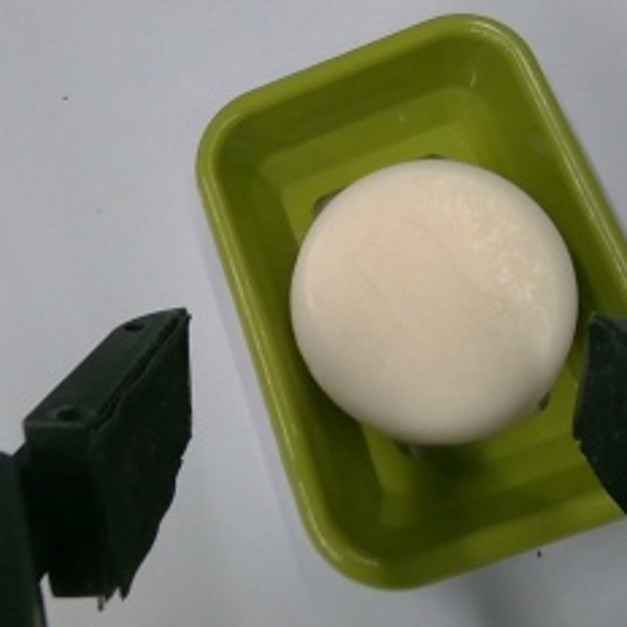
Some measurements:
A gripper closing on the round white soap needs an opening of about 62 mm.
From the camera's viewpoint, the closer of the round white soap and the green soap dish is the round white soap.
